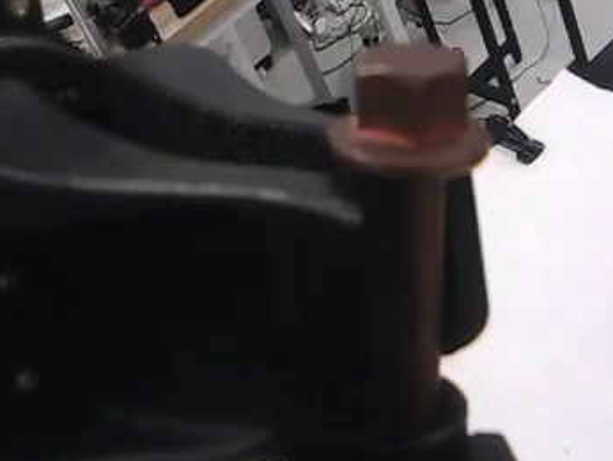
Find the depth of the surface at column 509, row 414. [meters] 0.469 meters
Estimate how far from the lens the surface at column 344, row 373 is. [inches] 3.8 inches
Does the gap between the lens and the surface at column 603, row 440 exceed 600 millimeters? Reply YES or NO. NO
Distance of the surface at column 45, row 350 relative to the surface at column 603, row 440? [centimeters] 35.9 centimeters
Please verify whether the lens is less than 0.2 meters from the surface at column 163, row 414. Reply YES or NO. YES
